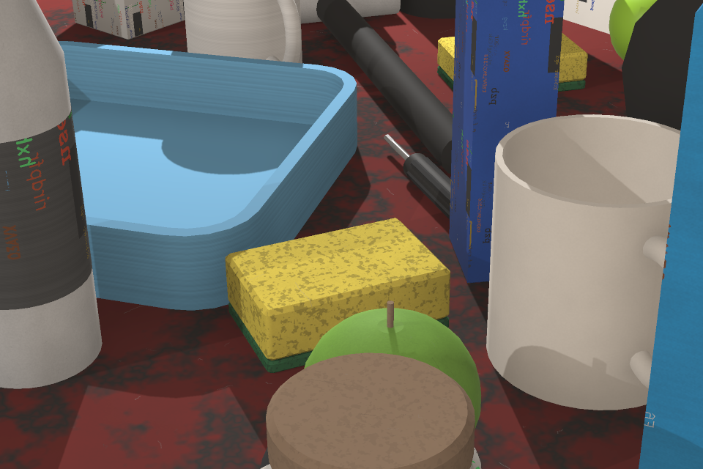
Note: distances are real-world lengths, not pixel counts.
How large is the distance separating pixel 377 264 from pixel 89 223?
0.138 metres

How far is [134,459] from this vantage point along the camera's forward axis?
486 millimetres

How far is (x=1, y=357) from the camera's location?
1.714ft

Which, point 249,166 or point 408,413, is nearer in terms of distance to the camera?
point 408,413

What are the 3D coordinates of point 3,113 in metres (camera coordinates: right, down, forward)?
(-0.133, -0.046, 0.471)

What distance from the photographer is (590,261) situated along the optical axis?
0.478 metres

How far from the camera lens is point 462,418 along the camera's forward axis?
0.320m

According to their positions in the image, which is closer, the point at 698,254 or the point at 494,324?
the point at 698,254

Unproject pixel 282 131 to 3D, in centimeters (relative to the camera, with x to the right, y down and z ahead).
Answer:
(-4.3, -6.4, 76.0)

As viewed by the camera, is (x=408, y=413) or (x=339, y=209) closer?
(x=408, y=413)

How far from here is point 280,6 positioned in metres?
0.767

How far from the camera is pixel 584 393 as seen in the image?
50.8 centimetres

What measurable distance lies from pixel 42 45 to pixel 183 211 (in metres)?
0.201

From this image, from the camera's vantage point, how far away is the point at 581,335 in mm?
495

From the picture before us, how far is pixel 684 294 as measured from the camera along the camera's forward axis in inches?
13.96

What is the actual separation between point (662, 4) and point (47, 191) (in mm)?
273

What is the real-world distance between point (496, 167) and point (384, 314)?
8.7 centimetres
